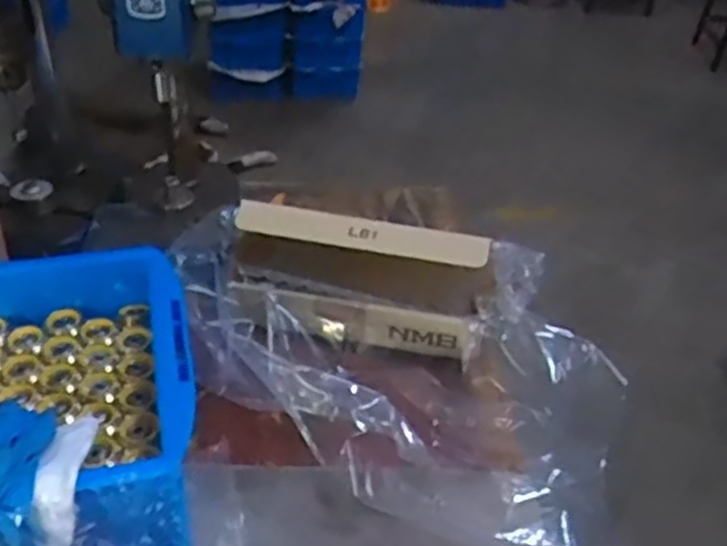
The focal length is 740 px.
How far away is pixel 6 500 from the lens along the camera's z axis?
1.333ft

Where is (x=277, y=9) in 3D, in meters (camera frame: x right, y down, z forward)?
(-0.248, -0.758, 2.116)

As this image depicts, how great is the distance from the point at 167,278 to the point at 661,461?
102.9 cm

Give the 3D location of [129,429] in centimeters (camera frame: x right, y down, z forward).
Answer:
(-16.3, 10.9, 51.2)

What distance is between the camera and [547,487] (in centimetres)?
58.2

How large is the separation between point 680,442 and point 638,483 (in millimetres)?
107

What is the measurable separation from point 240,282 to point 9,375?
0.687 feet

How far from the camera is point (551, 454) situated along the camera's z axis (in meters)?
0.60

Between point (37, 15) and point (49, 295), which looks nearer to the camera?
point (49, 295)

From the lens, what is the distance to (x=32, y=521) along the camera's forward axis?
0.41 metres

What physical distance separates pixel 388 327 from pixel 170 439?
0.850 feet

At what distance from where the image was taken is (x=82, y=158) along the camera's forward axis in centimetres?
81.9

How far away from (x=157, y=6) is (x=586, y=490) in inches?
21.15

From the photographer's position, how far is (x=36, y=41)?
73.8cm

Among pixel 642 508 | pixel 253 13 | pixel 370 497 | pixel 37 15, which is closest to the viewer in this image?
pixel 370 497

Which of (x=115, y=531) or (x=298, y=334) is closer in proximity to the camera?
(x=115, y=531)

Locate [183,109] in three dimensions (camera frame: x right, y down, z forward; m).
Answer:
(-0.189, -0.171, 0.772)

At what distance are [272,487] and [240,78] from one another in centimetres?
197.8

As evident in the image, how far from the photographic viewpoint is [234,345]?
1.841 ft

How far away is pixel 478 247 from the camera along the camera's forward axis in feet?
2.11

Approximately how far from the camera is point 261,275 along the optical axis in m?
0.68

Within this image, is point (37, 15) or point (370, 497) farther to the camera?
point (37, 15)

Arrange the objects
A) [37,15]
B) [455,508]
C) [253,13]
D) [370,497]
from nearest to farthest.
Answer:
[370,497] → [455,508] → [37,15] → [253,13]
